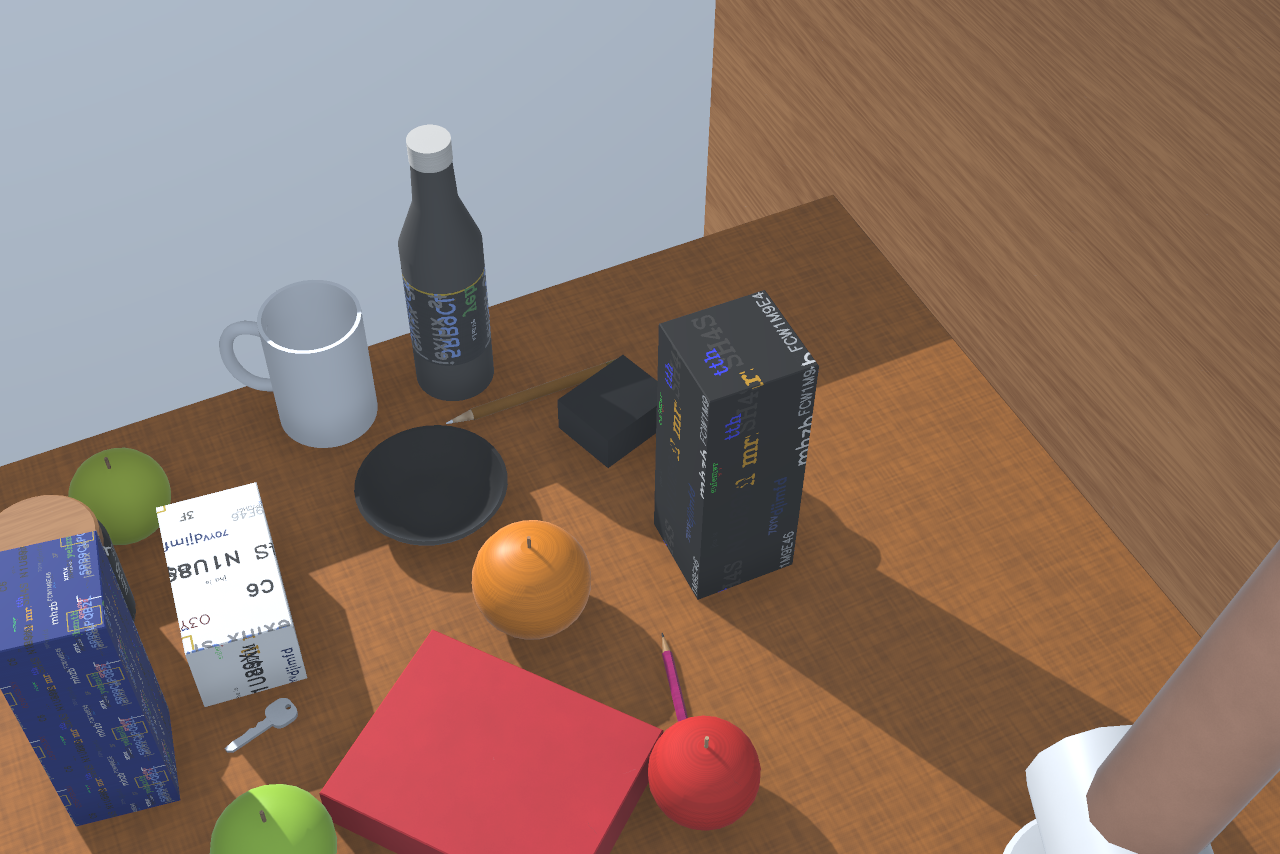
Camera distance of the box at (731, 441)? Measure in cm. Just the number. 101.3
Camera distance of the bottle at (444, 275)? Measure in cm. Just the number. 114.9
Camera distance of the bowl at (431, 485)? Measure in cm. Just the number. 119.1
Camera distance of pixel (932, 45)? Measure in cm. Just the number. 302.5
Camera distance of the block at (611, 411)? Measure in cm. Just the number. 120.2
